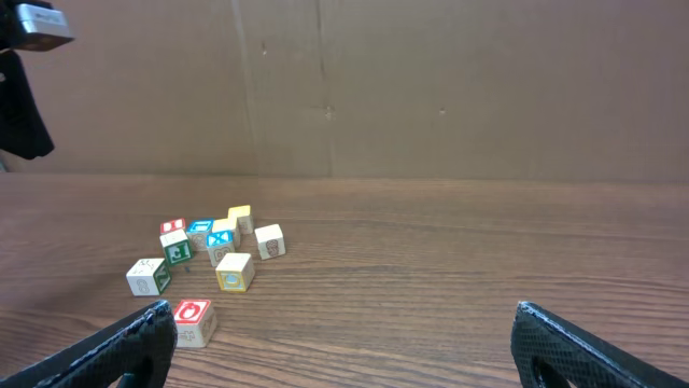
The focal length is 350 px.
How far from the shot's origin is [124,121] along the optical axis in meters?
0.714

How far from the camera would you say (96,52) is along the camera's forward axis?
66.2 cm

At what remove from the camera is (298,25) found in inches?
22.09

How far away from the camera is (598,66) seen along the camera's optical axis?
0.499 m

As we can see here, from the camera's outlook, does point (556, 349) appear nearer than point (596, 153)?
Yes

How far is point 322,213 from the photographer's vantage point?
53.2 centimetres

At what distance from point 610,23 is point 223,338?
62.5cm

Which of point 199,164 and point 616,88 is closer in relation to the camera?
point 616,88

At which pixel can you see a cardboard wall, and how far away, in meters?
(432, 87), 0.560 meters

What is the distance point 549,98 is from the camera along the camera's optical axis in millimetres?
530

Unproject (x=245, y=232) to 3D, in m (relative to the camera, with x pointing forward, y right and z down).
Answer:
(0.487, -0.133, 0.055)

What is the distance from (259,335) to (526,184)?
1.572 ft

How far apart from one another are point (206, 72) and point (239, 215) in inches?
12.04

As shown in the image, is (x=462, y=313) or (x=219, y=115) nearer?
(x=462, y=313)

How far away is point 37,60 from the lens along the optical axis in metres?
0.701

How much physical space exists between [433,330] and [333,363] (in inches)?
3.80

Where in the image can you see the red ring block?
(193, 317)

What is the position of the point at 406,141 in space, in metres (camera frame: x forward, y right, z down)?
(0.605, 0.113, -0.088)

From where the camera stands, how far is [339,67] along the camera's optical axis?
0.576 m
